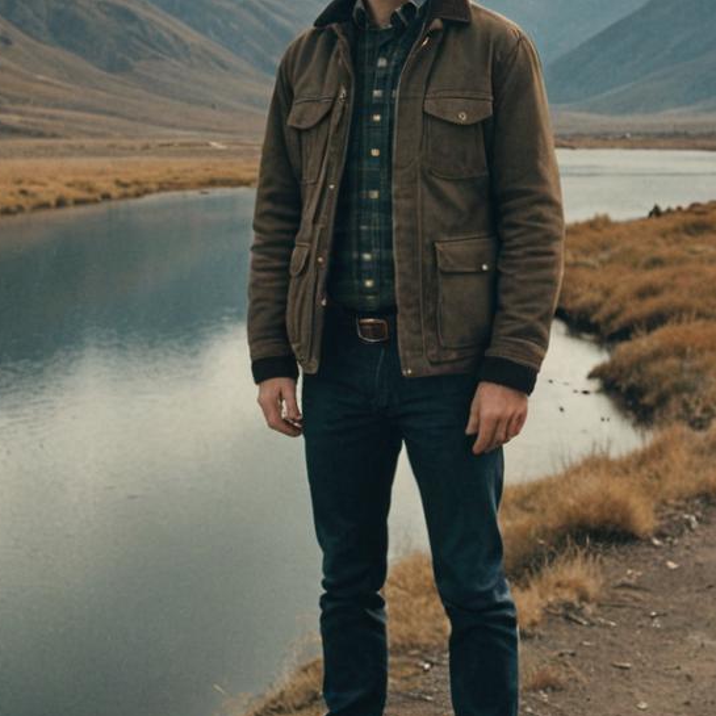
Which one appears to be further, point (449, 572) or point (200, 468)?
point (200, 468)

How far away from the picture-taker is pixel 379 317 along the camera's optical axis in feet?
13.7

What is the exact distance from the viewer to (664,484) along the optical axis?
10322 millimetres

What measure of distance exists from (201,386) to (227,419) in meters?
2.17

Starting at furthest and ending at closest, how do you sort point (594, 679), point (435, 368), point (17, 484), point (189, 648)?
point (17, 484) → point (189, 648) → point (594, 679) → point (435, 368)

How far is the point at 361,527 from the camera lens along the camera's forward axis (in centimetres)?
447

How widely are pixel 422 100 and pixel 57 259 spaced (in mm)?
30660

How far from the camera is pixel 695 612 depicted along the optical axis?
765cm

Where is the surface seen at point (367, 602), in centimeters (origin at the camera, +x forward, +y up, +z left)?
(462, -96, -3)

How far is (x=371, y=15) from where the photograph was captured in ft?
14.1

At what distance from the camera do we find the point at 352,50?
427 centimetres

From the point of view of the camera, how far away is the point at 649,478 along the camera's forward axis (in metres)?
10.6

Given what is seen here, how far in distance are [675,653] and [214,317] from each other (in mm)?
19238

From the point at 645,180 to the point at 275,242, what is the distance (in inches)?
2652

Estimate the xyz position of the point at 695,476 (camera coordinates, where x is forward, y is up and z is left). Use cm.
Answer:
(1042, -103, -295)

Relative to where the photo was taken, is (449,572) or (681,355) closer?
(449,572)

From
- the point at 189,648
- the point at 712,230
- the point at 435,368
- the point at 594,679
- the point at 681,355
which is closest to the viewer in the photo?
the point at 435,368

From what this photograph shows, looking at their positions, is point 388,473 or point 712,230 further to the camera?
point 712,230

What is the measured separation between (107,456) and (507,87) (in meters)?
11.8

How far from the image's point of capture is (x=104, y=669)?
8813 mm

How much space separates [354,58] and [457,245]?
33.3 inches

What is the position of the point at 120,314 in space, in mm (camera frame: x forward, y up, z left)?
(25340, 966, 5302)

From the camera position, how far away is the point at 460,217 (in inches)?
160
